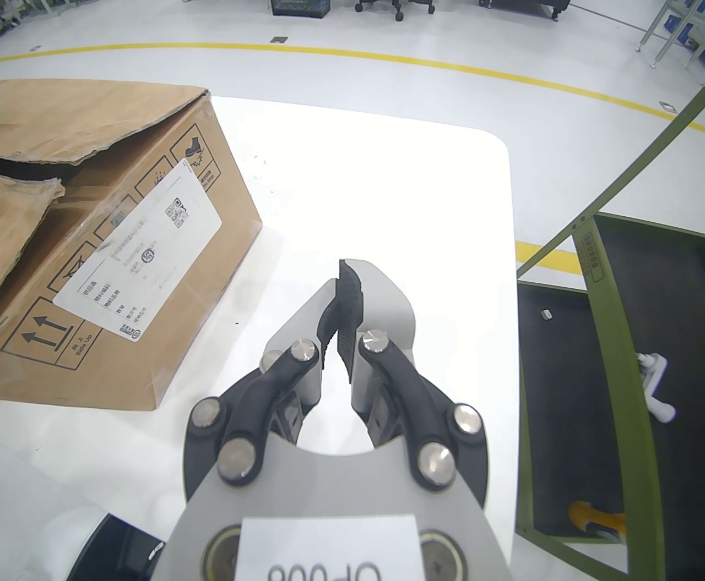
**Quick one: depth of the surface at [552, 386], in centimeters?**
70.1 cm

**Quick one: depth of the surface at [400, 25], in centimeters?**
198.9 cm

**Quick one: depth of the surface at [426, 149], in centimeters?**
39.3 cm

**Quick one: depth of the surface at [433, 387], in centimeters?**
7.6 cm

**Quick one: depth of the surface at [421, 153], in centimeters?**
39.1 cm

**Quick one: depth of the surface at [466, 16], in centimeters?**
210.4 cm

